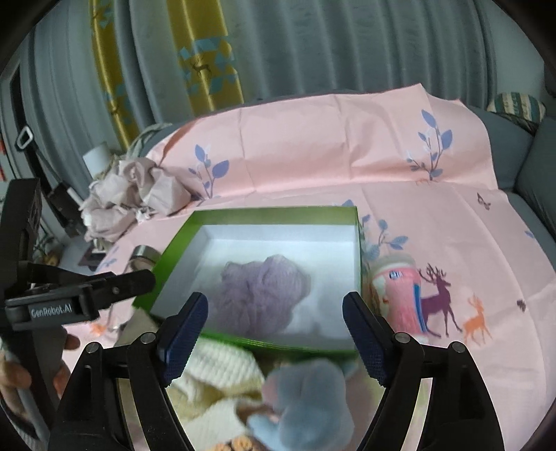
The camera sees the fluffy blue toy seen at (309, 392) at a depth of 11.6 cm.
From the camera's viewpoint, the closer of pixel (183, 211) and the pink cup seen at (398, 295) is the pink cup seen at (398, 295).
The camera's distance to pixel (247, 76) comes out to 72.1 cm.
In the comparison between pixel (114, 167) and pixel (298, 300), the closer to the camera is pixel (298, 300).
The estimated distance from the pink cup seen at (398, 295) to the fluffy blue toy seen at (309, 392) is 13.5 cm.
Pixel (175, 209) sits 48.5 cm from the camera.
Of the pair pixel (284, 289) and pixel (304, 115), the one farther out is pixel (304, 115).
The distance of pixel (183, 211) from pixel (304, 115) is about 37.6 cm.
